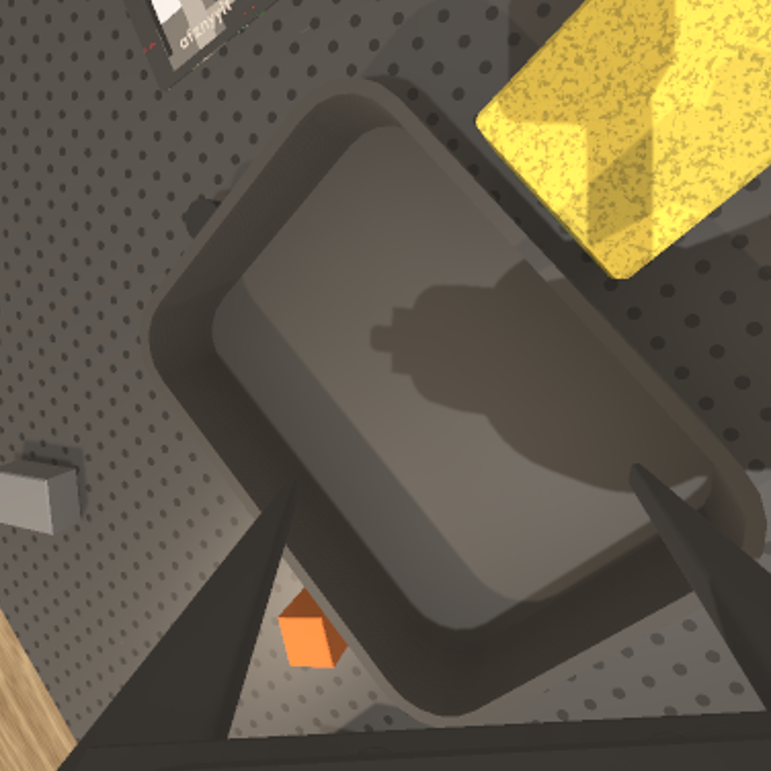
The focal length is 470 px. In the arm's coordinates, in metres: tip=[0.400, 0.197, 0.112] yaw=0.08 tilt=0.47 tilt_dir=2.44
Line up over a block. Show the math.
Block: at (310, 634)
Where the gripper would land: (508, 405)
Offset right in the picture ≈ -0.084 m
Offset up in the picture ≈ -0.101 m
Picture right, in the arm's axes = (cos(yaw), sin(yaw)) = (cos(0.08), sin(0.08)) = (0.997, 0.080)
Picture up, in the arm's axes = (-sin(yaw), cos(yaw)) = (-0.080, 0.997)
Move = offset right · picture right + offset up · picture up = -0.084 · (0.997, 0.080) + (-0.101) · (-0.080, 0.997) = (-0.076, -0.107) m
Target = tip + move = (0.400, 0.197) + (-0.076, -0.107) = (0.324, 0.090) m
Distance to move = √((-0.076)² + (-0.107)²) = 0.131 m
Lined up before moving (within 0.02 m)? 0.131 ≥ 0.02, so no
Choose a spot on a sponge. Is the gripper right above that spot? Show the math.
Sponge: at (728, 42)
Where the gripper would land: (508, 405)
Offset right in the picture ≈ 0.063 m
Offset up in the picture ≈ 0.107 m
Picture right, in the arm's axes = (cos(yaw), sin(yaw)) = (cos(0.08), sin(0.08)) = (0.997, 0.080)
Picture up, in the arm's axes = (-sin(yaw), cos(yaw)) = (-0.080, 0.997)
Move = offset right · picture right + offset up · picture up = 0.063 · (0.997, 0.080) + 0.107 · (-0.080, 0.997) = (0.054, 0.112) m
Target = tip + move = (0.400, 0.197) + (0.054, 0.112) = (0.454, 0.309) m
Distance to move = √(0.054² + 0.112²) = 0.124 m
Lined up (within 0.02 m)? 0.124 ≥ 0.02, so no
